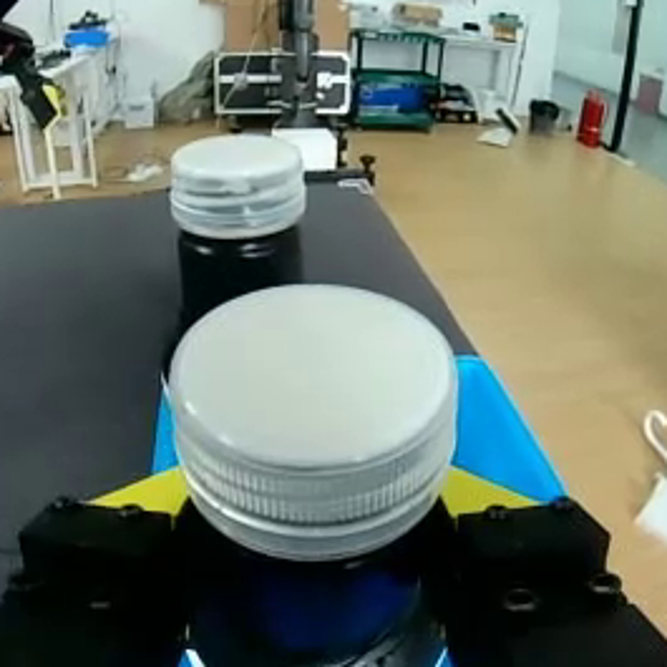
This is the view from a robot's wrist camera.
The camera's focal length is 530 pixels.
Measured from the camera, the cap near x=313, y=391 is 7.3 centimetres away.
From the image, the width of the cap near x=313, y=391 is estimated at 4.1 centimetres.
